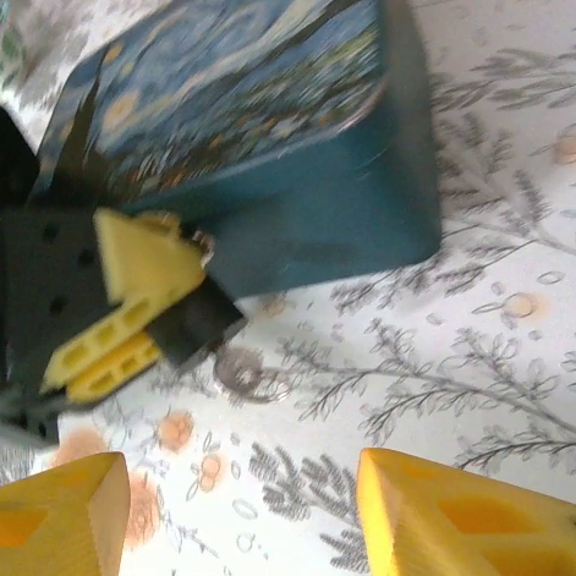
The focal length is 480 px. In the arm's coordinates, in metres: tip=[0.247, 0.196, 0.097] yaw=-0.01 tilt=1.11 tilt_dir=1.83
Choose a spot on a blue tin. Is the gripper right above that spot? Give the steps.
Blue tin: pixel (246, 110)
Where the gripper would land: (363, 527)
Error right in the image ≈ 0.004 m
Error up in the image ≈ 0.110 m
Image right, in the arm's axes = (cos(yaw), sin(yaw)) = (cos(-0.01), sin(-0.01)) = (1.000, -0.010)
Image up, in the arm's axes = (-sin(yaw), cos(yaw)) = (0.010, 1.000)
Move = error right × image right + error up × image up = 0.004 × (1.000, -0.010) + 0.110 × (0.010, 1.000) = (0.005, 0.110) m
Target = tip + move = (0.247, 0.196) + (0.005, 0.110) = (0.252, 0.306) m
Distance to move = √(0.005² + 0.110²) = 0.110 m
Lined up (within 0.02 m)? 0.110 ≥ 0.02, so no
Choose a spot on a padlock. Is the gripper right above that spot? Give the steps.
Padlock: pixel (237, 369)
Where the gripper would land: (363, 527)
Error right in the image ≈ -0.046 m
Error up in the image ≈ 0.067 m
Image right, in the arm's axes = (cos(yaw), sin(yaw)) = (cos(-0.01), sin(-0.01)) = (1.000, -0.010)
Image up, in the arm's axes = (-sin(yaw), cos(yaw)) = (0.010, 1.000)
Move = error right × image right + error up × image up = -0.046 × (1.000, -0.010) + 0.067 × (0.010, 1.000) = (-0.045, 0.067) m
Target = tip + move = (0.247, 0.196) + (-0.045, 0.067) = (0.202, 0.263) m
Distance to move = √((-0.045)² + 0.067²) = 0.081 m
Lined up (within 0.02 m)? 0.081 ≥ 0.02, so no
